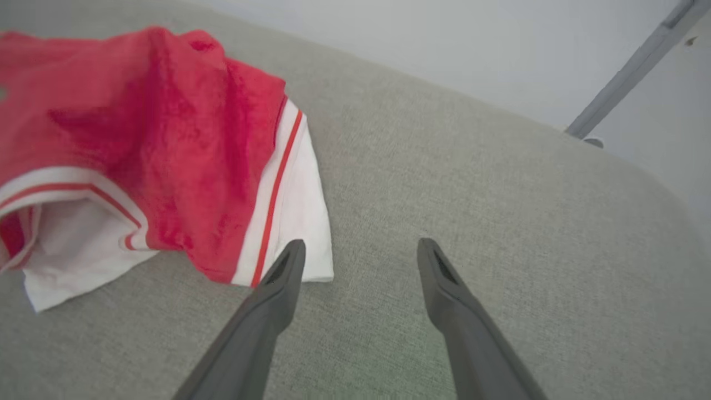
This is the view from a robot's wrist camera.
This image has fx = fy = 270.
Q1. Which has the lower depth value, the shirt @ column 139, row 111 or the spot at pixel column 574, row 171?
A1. shirt @ column 139, row 111

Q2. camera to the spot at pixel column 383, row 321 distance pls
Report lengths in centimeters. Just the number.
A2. 16.7

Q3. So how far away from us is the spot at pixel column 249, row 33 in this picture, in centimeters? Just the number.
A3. 31.8

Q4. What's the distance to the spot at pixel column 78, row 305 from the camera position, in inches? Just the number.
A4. 6.0

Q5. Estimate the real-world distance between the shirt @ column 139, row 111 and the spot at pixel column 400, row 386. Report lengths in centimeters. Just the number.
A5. 21.6

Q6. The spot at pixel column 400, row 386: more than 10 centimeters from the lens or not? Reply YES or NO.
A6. YES

